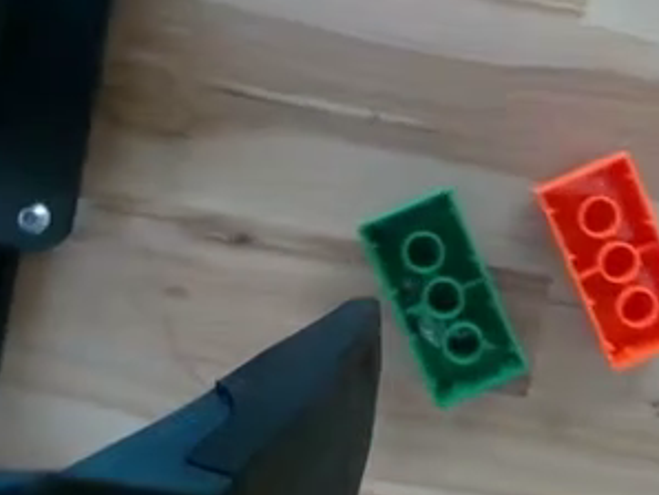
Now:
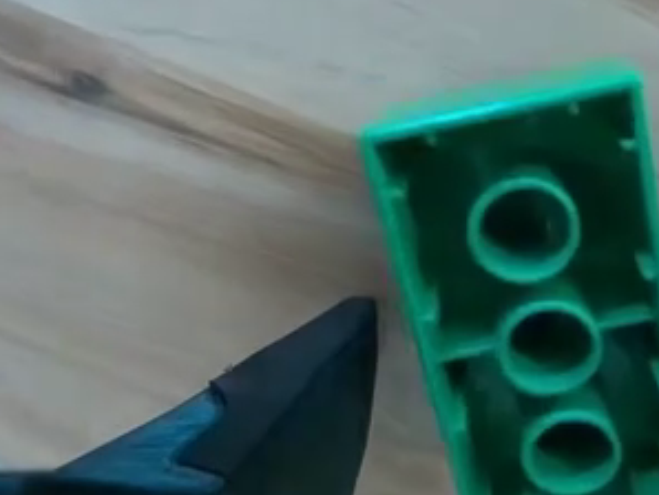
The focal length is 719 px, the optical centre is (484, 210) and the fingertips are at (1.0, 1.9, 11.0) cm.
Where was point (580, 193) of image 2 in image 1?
[442, 237]
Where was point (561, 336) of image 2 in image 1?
[446, 294]
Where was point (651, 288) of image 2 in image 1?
[473, 267]
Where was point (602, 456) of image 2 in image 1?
[476, 347]
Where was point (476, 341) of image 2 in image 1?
[415, 305]
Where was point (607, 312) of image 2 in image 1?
[464, 282]
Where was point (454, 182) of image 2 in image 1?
[394, 239]
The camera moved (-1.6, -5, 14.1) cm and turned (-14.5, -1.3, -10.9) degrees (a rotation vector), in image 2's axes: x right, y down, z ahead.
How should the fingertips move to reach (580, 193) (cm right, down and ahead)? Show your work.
Same point in image 1: (442, 237)
Lens distortion: small
Corrected for the turn = (442, 237) rotated by (14.5, 1.3, 10.9) degrees = (471, 47)
Parallax in y = 47 - 193 = -146 px
Pixels from centre = 47 - 210 = -163 px
Depth = (focal length × move down - pixels from centre × move ahead) / parallax = (719 × (-5) - (-163) × 14.1) / (-146) = (-3595 - (-2298.3)) / (-146) = -1296.7 / (-146) = 8.9 cm
Right of the camera = (x - centre x) × depth / focal length = (580 - 484) × 8.9 / 719 = 1.2 cm
Down from the camera = (y - centre y) × depth / focal length = (193 - 210) × 8.9 / 719 = -0.2 cm
Offset = (right, down, depth) - fingertips = (1.2, -0.2, 8.9) - (1.0, 1.9, 11.0) = (0.2, -2.1, -2.1) cm
Would closing now pinch that exact spot? no
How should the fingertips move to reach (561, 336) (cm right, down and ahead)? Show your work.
Same point in image 1: (446, 294)
Lens distortion: small
Corrected for the turn = (446, 294) rotated by (14.5, 1.3, 10.9) degrees = (464, 105)
Parallax in y = 105 - 336 = -231 px
Pixels from centre = 105 - 210 = -105 px
Depth = (focal length × move down - pixels from centre × move ahead) / parallax = (719 × (-5) - (-105) × 14.1) / (-231) = (-3595 - (-1480.5)) / (-231) = -2114.5 / (-231) = 9.2 cm
Right of the camera = (x - centre x) × depth / focal length = (561 - 484) × 9.2 / 719 = 1.0 cm
Down from the camera = (y - centre y) × depth / focal length = (336 - 210) × 9.2 / 719 = 1.6 cm
Offset = (right, down, depth) - fingertips = (1.0, 1.6, 9.2) - (1.0, 1.9, 11.0) = (0.0, -0.3, -1.8) cm
Would closing now pinch that exact spot? yes
